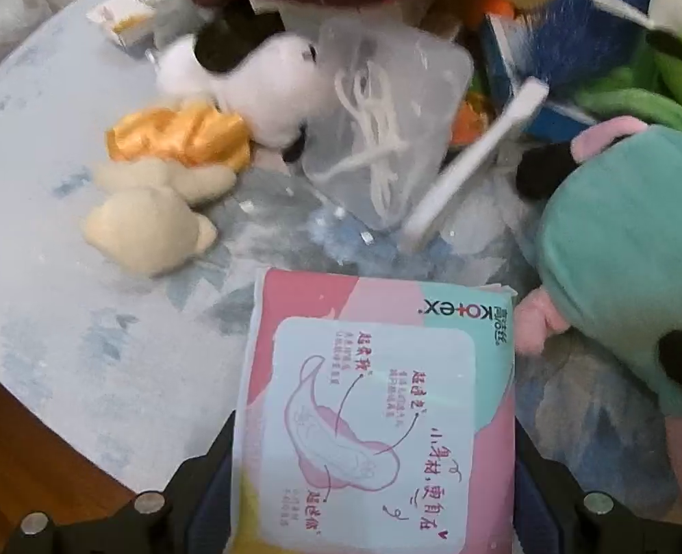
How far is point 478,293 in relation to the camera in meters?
0.10

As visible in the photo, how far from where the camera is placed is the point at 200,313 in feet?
0.59

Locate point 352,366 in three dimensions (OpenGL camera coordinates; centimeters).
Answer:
(0.2, -2.0, -9.3)

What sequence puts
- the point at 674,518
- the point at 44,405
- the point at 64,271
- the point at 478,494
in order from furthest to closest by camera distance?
the point at 64,271 > the point at 44,405 > the point at 674,518 > the point at 478,494

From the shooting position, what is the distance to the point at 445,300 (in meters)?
0.10

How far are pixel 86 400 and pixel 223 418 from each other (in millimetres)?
72

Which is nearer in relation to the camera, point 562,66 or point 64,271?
point 562,66

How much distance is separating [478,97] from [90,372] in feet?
0.80

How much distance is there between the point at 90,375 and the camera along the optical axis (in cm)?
16.9

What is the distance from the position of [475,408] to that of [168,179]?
0.16m

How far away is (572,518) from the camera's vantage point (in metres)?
0.06

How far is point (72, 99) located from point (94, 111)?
0.05 m

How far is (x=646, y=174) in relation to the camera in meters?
0.12

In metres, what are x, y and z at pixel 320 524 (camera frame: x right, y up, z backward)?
(-0.005, -0.053, -0.080)

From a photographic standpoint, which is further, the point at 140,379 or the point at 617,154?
the point at 140,379

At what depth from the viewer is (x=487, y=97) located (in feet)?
0.68

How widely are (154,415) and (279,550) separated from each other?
0.337 ft

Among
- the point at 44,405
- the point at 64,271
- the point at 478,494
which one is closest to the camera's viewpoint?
the point at 478,494

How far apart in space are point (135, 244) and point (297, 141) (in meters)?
0.09

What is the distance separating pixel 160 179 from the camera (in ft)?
0.59

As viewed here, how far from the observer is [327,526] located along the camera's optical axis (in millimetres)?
80

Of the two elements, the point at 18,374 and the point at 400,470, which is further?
the point at 18,374

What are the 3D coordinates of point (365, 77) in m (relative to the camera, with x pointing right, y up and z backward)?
(0.010, 0.086, -0.167)
